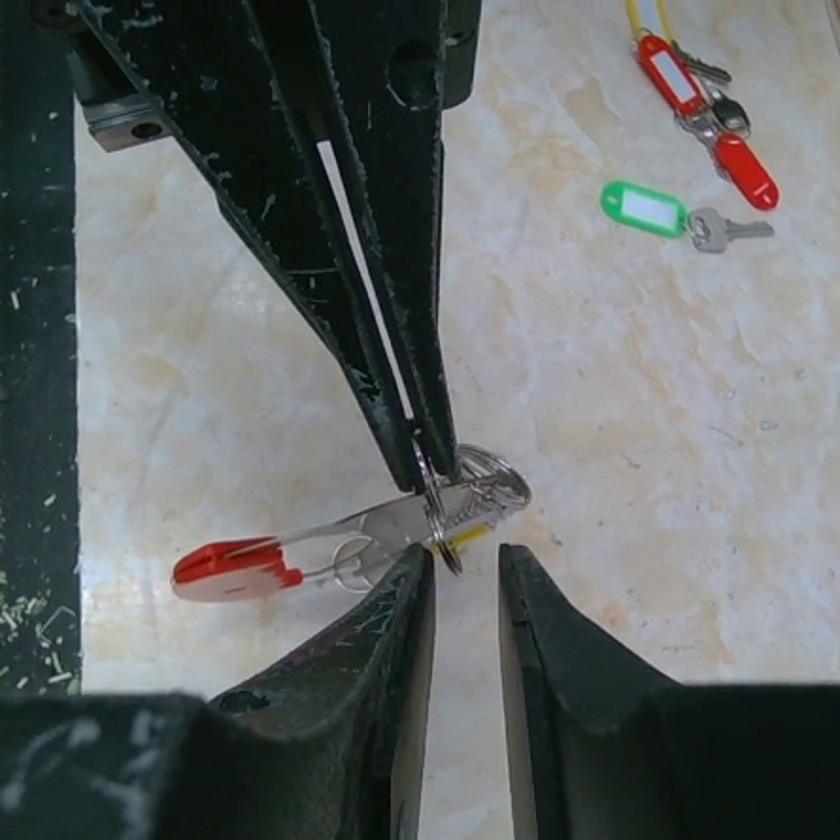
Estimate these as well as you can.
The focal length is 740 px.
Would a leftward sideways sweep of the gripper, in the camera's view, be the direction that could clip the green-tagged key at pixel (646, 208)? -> no
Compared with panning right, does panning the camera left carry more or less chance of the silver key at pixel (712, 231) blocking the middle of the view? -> less
